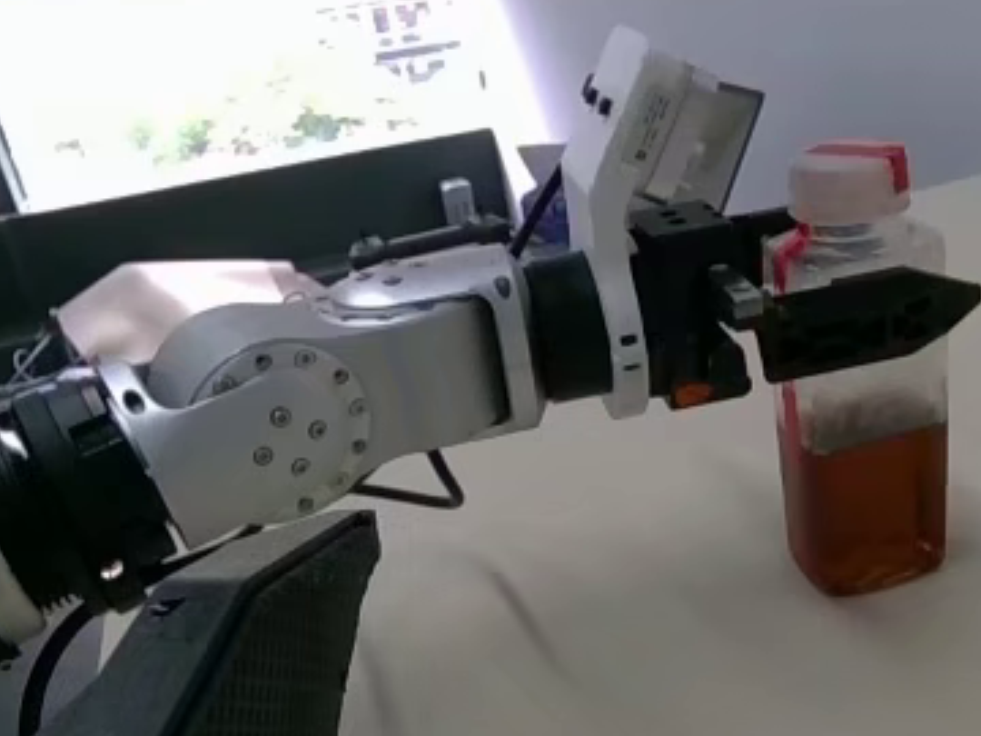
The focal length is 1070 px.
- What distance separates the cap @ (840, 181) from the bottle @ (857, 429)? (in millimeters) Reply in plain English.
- Going straight from the cap @ (840, 181) to the bottle @ (857, 429) covers 86 millimeters.
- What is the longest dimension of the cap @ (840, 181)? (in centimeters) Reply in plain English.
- In real life, the cap @ (840, 181) is about 3.7 centimeters long.
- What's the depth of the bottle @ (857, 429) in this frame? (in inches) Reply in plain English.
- From the viewpoint of this photo, the bottle @ (857, 429) is 14.6 inches away.
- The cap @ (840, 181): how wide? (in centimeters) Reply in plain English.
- A gripper closing on the cap @ (840, 181) needs an opening of about 2.7 centimeters.
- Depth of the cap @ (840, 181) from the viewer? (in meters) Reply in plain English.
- The distance between the lens and the cap @ (840, 181) is 0.341 meters.
